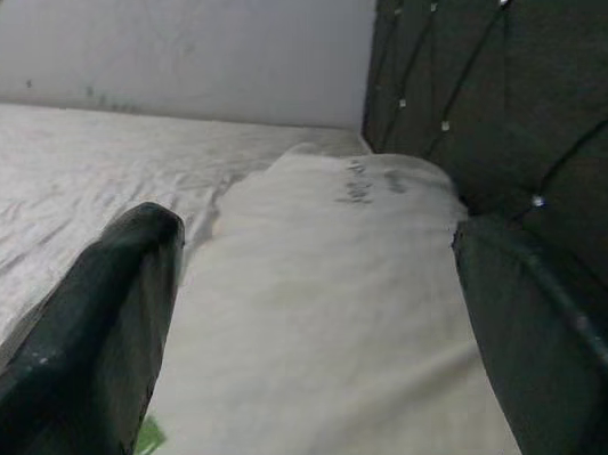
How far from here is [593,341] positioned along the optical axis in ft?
0.209

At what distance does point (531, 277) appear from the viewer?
7.5 cm

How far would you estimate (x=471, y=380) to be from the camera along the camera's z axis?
248 millimetres

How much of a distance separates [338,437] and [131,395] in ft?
0.573

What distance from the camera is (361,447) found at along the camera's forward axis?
0.220 metres

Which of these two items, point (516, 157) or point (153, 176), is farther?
point (153, 176)

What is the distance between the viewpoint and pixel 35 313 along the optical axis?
0.208 ft

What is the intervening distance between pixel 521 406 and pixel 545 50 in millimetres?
477

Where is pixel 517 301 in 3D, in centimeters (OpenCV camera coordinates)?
(3.6, 1.2, 8.0)

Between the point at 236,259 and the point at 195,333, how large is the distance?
8.5cm

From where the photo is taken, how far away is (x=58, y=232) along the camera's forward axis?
2.232ft

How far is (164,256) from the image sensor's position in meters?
0.086

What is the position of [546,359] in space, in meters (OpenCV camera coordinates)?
(0.037, 0.020, 0.072)

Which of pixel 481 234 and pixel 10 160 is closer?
pixel 481 234

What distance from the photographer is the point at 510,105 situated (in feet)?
1.703

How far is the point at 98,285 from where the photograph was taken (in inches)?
2.57

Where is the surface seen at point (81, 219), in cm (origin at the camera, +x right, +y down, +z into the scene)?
(-35.3, -1.3, 72.1)

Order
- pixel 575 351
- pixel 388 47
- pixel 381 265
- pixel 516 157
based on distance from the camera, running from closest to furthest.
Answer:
pixel 575 351 < pixel 381 265 < pixel 516 157 < pixel 388 47

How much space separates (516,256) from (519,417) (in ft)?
0.091

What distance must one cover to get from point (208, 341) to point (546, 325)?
245mm

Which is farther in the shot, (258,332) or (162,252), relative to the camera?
(258,332)

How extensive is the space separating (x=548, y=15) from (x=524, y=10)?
5.0cm

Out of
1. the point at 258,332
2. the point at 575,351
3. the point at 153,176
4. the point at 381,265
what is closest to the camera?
the point at 575,351
